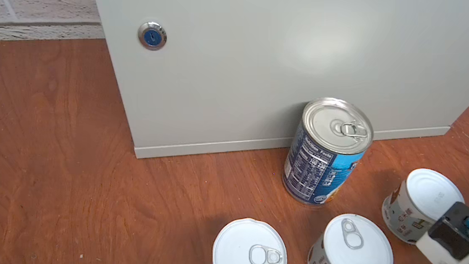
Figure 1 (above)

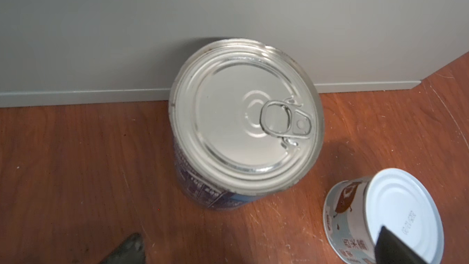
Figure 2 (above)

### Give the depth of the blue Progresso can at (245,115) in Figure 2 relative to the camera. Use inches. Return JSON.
{"answer_in": 5.1}

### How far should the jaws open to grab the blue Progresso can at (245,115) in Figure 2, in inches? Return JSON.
{"answer_in": 3.4}

